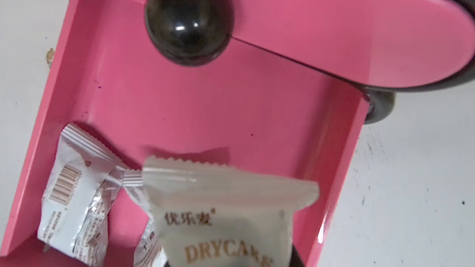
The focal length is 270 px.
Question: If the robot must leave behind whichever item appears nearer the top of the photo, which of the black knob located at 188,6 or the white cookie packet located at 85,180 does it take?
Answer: the white cookie packet

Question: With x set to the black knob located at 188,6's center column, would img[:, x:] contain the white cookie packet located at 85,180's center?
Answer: no

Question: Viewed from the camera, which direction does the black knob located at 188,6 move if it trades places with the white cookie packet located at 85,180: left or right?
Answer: left

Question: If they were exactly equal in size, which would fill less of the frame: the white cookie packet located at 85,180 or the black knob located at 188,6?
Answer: the white cookie packet

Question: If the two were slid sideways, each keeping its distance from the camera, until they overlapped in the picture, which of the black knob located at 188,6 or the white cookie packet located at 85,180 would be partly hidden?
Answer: the white cookie packet

